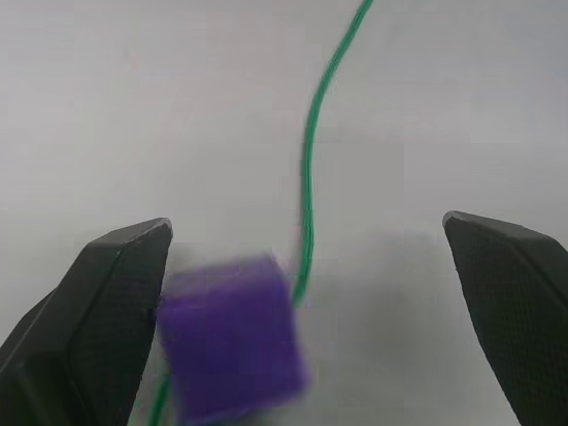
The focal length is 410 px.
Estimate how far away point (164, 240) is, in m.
0.089
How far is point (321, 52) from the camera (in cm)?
15.2
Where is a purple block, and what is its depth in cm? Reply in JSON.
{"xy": [225, 316], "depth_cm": 8.5}
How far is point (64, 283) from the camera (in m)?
0.066
